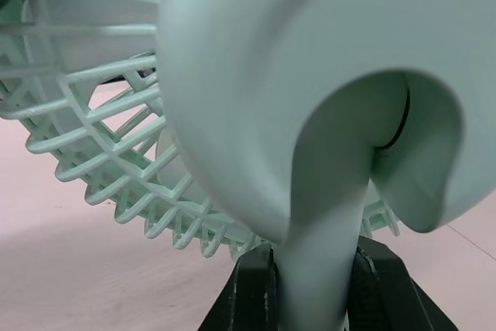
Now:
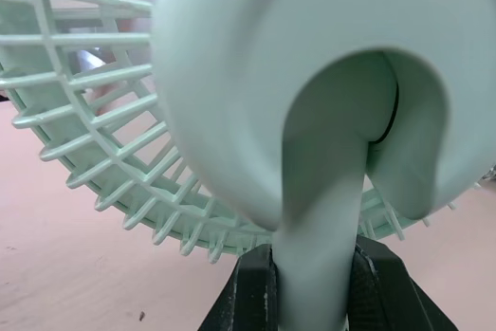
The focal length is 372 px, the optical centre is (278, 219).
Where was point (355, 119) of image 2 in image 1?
moved
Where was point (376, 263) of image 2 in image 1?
on the gripper
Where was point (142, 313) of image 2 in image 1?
hidden
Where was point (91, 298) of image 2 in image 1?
hidden
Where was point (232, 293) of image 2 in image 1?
on the gripper
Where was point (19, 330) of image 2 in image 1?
hidden
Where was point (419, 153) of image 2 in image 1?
moved
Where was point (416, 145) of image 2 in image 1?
moved
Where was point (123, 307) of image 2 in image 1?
hidden
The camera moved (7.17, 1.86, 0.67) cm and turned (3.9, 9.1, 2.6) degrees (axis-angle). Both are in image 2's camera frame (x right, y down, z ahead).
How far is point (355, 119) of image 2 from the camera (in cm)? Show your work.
In image 1: it moved, so can't triangulate
Depth by eye ≈ 6.2 cm
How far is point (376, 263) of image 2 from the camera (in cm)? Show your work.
In image 1: it moves with the camera, so can't triangulate
Depth by eye ≈ 7.4 cm
